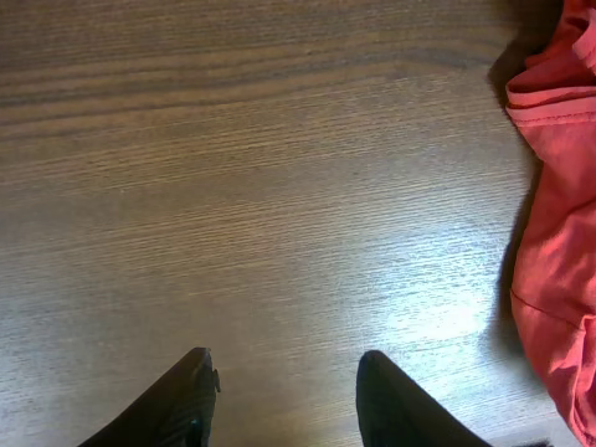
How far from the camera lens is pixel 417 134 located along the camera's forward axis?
0.26 meters

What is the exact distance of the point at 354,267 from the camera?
0.28 meters

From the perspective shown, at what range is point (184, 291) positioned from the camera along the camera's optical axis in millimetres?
266

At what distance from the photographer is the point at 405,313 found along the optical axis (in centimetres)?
29.4

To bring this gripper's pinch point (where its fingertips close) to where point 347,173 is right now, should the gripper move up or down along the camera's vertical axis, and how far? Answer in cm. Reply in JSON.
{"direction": "up", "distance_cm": 6.7}

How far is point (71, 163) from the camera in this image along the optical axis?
0.769 feet

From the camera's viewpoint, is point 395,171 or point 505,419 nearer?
point 395,171

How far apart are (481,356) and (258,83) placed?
0.26m

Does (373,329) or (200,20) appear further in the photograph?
(373,329)

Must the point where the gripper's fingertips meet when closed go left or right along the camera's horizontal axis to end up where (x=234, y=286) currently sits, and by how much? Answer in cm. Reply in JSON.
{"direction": "left", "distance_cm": 4.0}

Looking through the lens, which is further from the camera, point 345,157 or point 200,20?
point 345,157

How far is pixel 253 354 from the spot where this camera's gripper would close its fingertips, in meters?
0.20

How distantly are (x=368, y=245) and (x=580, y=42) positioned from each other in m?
0.16

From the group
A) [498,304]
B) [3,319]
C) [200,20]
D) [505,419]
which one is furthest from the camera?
[505,419]

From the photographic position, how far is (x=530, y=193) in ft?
0.92

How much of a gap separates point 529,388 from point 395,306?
144 mm

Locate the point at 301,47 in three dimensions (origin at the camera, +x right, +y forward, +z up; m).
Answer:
(0.002, 0.235, 0.103)

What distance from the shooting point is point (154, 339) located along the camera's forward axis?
0.895 feet

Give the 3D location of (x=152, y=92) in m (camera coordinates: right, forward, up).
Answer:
(-0.085, 0.230, 0.076)

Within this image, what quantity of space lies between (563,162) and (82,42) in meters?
0.29

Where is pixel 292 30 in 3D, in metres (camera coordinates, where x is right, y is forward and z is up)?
(-0.003, 0.232, 0.112)

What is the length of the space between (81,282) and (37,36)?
0.15 metres

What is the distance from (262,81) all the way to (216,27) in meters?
0.04

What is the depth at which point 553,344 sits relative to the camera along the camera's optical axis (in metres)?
0.28

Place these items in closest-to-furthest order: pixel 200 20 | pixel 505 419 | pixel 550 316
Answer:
1. pixel 200 20
2. pixel 550 316
3. pixel 505 419

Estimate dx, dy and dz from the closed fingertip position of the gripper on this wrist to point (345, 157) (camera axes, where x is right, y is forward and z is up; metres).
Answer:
(0.033, 0.162, 0.077)

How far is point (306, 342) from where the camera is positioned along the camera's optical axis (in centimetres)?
28.9
